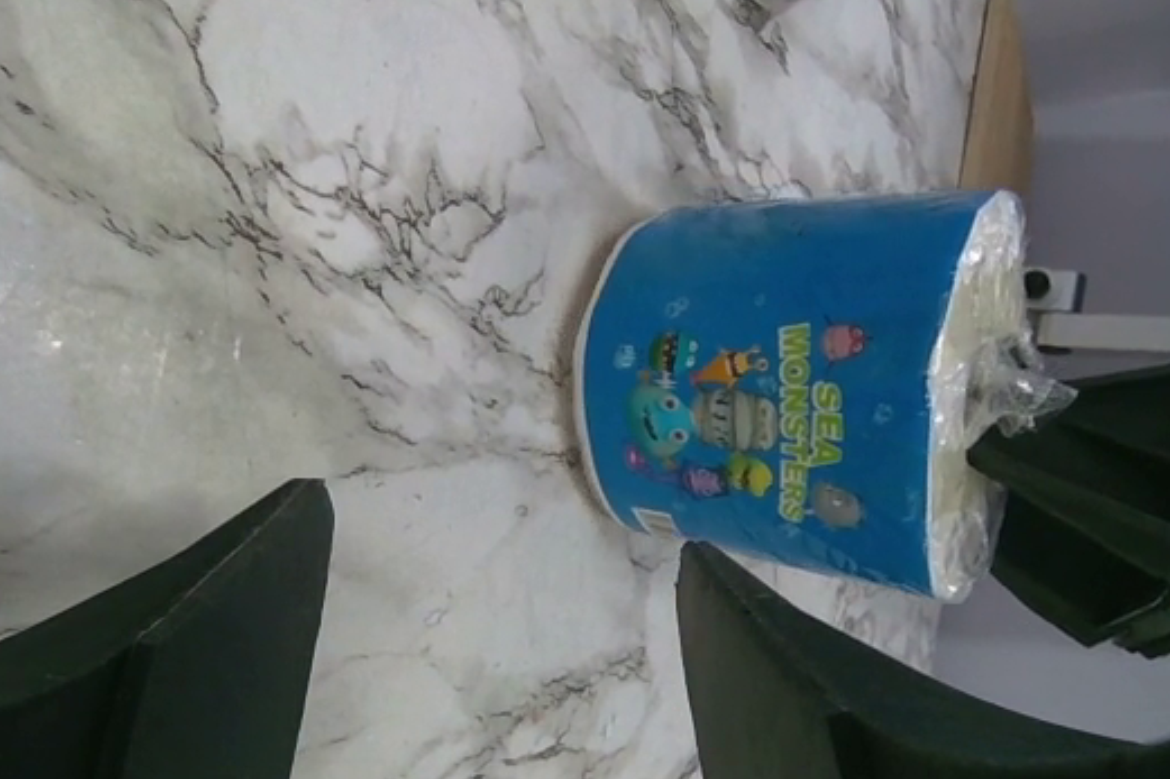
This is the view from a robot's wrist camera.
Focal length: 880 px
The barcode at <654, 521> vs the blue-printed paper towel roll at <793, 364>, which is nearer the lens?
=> The blue-printed paper towel roll is in front.
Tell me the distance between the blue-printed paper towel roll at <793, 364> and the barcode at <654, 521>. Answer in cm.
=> Around 7 cm, point to point.
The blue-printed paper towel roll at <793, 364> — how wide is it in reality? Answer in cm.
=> 13 cm or so.
